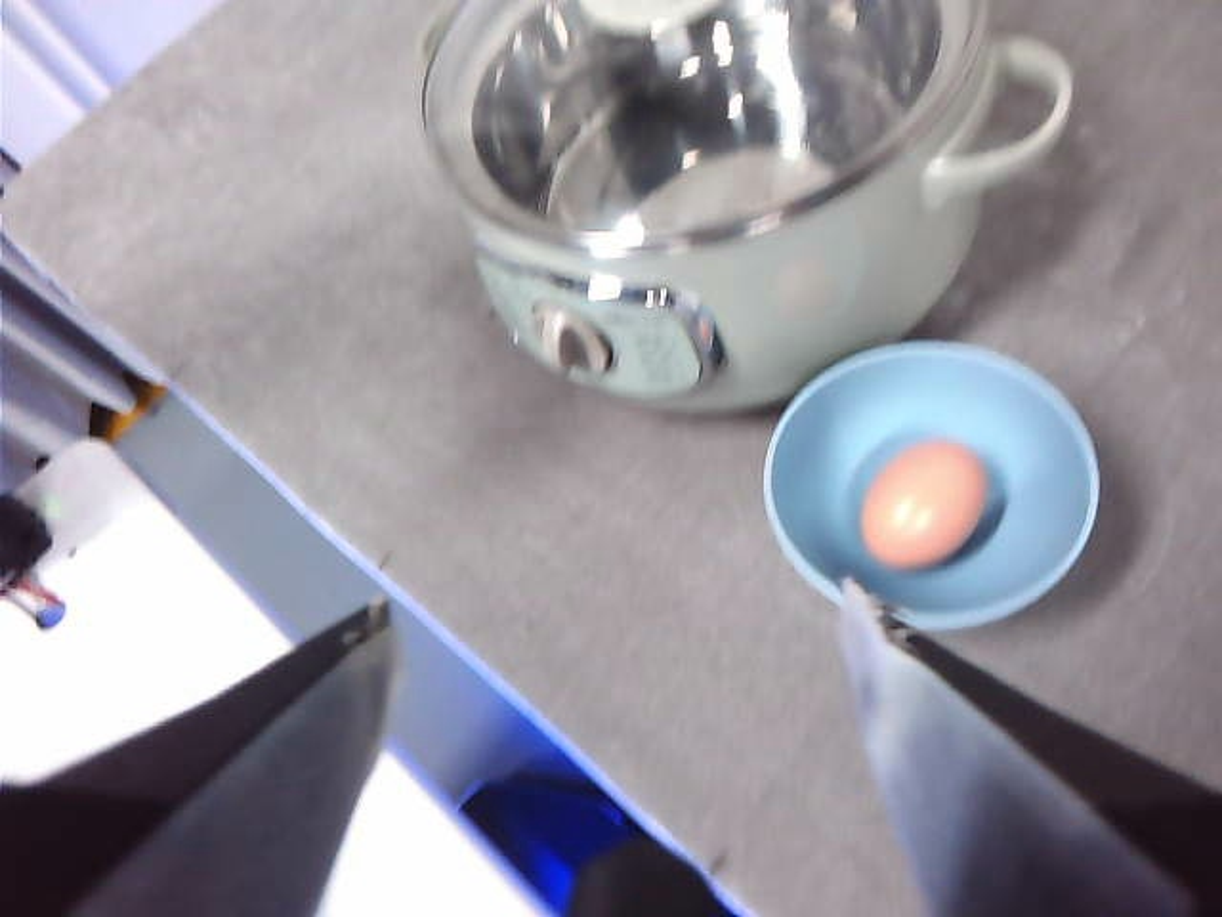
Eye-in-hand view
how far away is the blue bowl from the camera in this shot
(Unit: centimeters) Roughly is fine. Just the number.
38
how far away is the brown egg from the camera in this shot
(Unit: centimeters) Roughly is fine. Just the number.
34
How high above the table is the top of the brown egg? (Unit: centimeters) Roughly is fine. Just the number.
4
